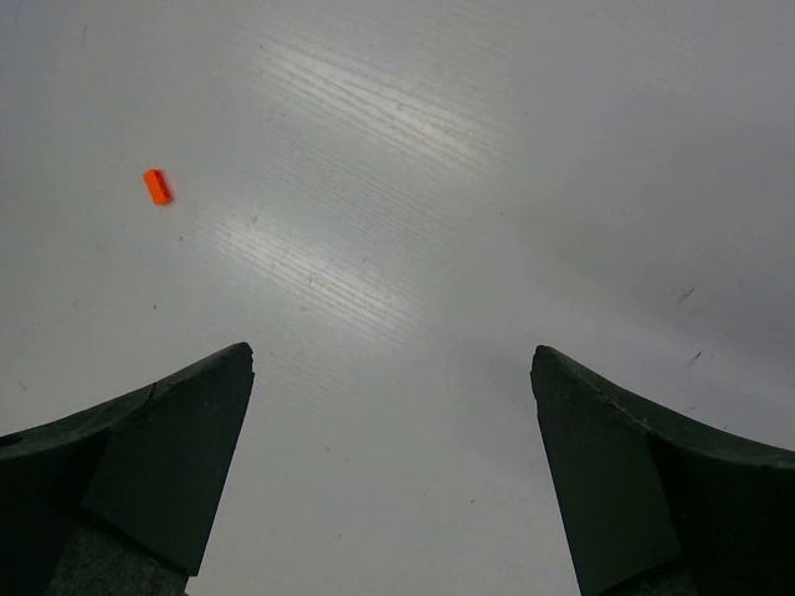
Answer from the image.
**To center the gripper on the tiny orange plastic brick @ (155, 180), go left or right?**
Left

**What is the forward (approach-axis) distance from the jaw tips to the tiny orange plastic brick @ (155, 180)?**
7.8 in

